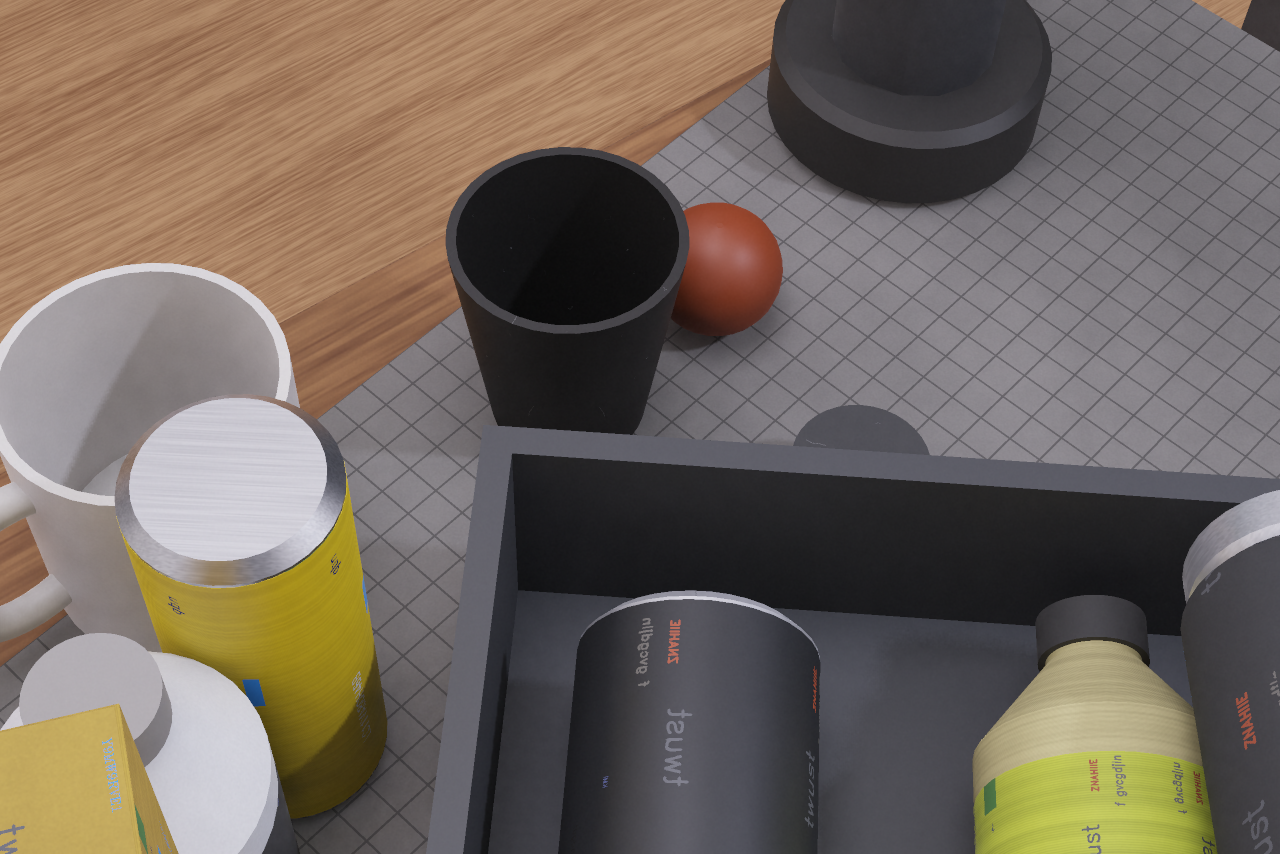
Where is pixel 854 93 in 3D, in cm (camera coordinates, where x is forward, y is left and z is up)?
(67.8, -7.2, 11.1)

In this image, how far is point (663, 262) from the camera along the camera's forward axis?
1.975ft

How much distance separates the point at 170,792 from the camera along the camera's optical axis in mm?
443

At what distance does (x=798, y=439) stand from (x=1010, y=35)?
182mm

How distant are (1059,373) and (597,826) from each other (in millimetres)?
245

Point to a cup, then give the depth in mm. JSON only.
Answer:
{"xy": [567, 271], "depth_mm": 633}

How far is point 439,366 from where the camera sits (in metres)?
0.652

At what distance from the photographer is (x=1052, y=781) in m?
0.503

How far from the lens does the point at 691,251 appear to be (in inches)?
24.84

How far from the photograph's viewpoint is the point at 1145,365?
2.164 ft

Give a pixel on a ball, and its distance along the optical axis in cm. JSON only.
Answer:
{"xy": [727, 270], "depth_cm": 62.9}

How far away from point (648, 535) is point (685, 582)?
2.7 cm

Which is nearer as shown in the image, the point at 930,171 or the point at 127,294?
the point at 127,294

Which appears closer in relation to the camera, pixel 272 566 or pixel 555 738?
pixel 272 566

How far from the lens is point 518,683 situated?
584mm

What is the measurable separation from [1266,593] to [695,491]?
0.499ft

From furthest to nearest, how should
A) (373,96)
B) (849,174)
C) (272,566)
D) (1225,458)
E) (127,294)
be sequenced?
(373,96) → (849,174) → (1225,458) → (127,294) → (272,566)

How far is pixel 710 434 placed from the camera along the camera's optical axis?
0.639 m

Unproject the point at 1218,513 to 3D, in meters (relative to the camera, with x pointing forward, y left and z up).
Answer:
(0.544, -0.155, -0.023)
